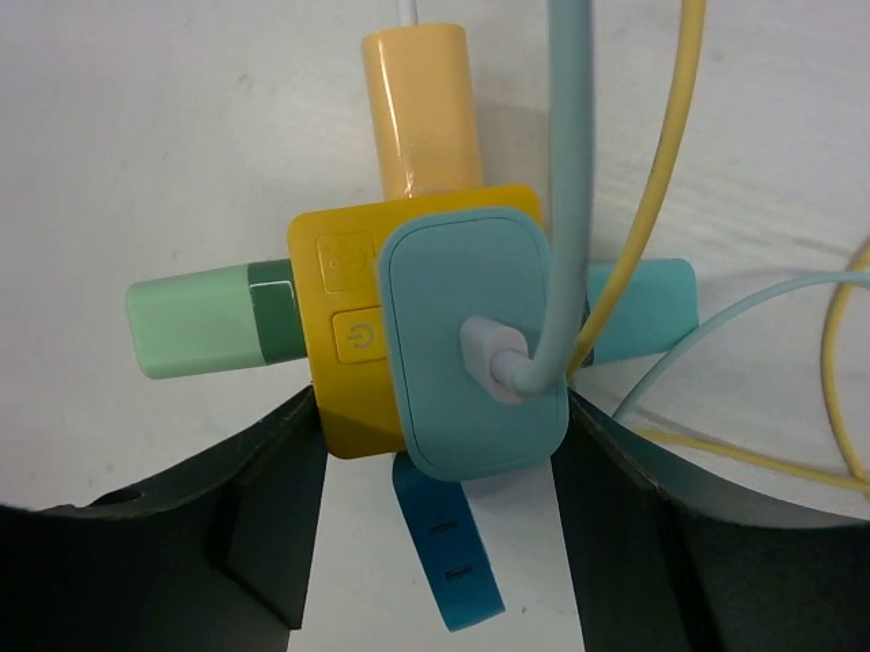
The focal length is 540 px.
To bring the yellow socket cube at <351, 340> to the mint-green plug at <203, 326>, should the robot move it toward the left or the right side of the image? Left.
If the mint-green plug at <203, 326> were picked up and set down at the pale orange plug at <422, 116>, which way would it have moved across the image: left or right? Right.
To get to the mint-green plug at <203, 326>, does the pale orange plug at <422, 116> need to travel up or down in the frame? Down.
Getting the teal plug at <469, 340> to the mint-green plug at <203, 326> means moving it which way on screen, right or left? Left.
Is the blue plug at <441, 542> within 1.9 cm of the gripper's fingertips in a straight line? Reply YES or NO. NO.
For moving the blue plug at <441, 542> to the teal plug at <469, 340>, state the direction in the image: up or down. Up.
If the blue plug at <441, 542> were slid to the yellow socket cube at <351, 340>, which way would it move in the image, down or up? Up.
